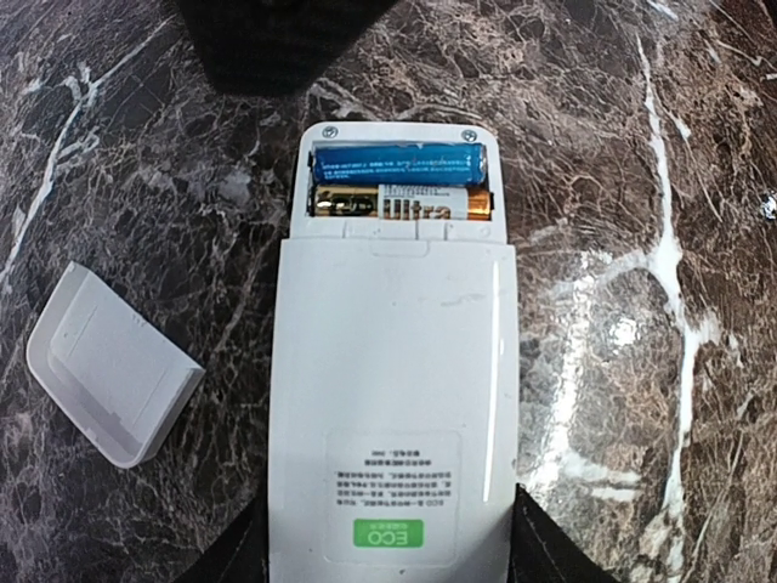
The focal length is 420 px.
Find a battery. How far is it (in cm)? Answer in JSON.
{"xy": [427, 164], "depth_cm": 9.7}
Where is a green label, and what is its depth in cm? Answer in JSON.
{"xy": [370, 533], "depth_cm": 7.8}
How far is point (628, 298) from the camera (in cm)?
10.5
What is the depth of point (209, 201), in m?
0.115
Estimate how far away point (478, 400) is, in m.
0.083
